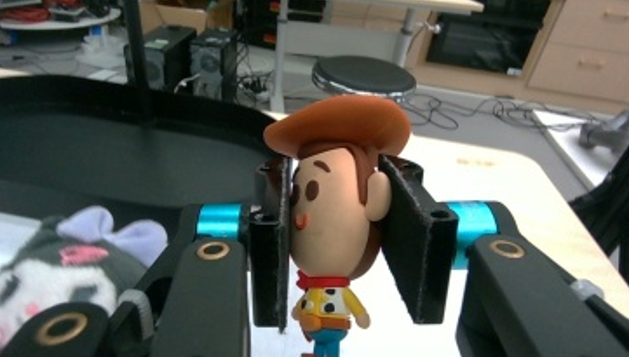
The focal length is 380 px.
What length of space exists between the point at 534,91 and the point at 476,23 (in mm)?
582

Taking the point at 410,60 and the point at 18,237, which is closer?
the point at 18,237

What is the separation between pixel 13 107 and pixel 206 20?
219.4cm

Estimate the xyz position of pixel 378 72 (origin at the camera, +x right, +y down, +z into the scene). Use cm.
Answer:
(19.7, -32.7, 117.3)

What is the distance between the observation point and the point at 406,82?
1.130 meters

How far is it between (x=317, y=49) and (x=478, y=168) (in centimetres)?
153.6

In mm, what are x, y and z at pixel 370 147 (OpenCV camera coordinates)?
(16, -9, 110)

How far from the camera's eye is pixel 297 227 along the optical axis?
0.093 m

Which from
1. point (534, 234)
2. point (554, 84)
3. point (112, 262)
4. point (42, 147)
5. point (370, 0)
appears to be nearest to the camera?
point (112, 262)

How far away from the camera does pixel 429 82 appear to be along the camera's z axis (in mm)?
2552

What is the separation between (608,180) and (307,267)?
1.174m

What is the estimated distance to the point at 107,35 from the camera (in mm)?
2403

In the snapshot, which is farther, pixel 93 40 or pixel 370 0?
pixel 93 40

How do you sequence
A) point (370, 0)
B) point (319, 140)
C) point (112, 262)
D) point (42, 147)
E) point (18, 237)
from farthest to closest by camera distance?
point (370, 0), point (42, 147), point (18, 237), point (112, 262), point (319, 140)

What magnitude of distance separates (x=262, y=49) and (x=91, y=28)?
116.3cm

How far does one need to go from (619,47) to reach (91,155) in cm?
287.9

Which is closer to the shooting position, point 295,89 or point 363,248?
point 363,248

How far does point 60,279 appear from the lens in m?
0.137

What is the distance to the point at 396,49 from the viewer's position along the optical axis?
6.020 feet

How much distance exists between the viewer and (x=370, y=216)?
0.309 feet

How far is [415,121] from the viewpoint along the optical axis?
204.2 cm

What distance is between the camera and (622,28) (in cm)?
222.0

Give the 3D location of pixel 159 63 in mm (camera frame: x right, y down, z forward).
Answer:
(-599, -444, 1427)
